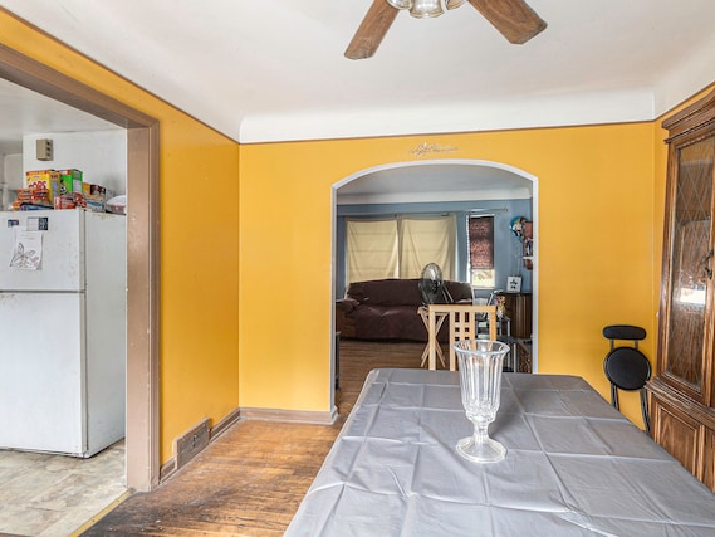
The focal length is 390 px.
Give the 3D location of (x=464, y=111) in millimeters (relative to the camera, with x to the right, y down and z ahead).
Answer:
(749, -1101, 2729)

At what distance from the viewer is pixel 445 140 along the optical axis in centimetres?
277

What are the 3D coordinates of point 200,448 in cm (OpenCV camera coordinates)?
(-101, 116, 252)

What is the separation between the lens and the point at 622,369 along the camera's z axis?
2182 mm

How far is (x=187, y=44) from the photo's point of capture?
1.95m

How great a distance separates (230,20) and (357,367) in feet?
12.3

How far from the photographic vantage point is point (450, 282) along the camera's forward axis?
649 centimetres

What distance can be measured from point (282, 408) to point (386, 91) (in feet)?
7.89

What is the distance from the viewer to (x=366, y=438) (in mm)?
1096

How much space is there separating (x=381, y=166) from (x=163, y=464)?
2.34m

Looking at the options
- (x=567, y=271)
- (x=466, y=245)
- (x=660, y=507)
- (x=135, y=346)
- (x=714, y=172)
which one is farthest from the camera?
(x=466, y=245)

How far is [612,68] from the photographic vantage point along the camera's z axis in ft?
7.13

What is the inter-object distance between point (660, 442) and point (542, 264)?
119 cm

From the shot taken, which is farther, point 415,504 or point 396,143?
point 396,143

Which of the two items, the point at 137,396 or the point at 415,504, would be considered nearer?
the point at 415,504

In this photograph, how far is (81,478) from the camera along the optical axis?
7.40ft

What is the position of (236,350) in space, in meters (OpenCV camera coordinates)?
(-0.94, 0.64, 3.04)

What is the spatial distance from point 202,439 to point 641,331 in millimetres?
2786

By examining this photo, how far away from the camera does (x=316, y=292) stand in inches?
118

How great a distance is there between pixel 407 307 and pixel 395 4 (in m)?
5.54

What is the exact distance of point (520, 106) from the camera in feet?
8.66

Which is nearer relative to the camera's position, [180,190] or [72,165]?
[180,190]

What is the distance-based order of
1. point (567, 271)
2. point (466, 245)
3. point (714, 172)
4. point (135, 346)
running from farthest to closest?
point (466, 245), point (567, 271), point (135, 346), point (714, 172)
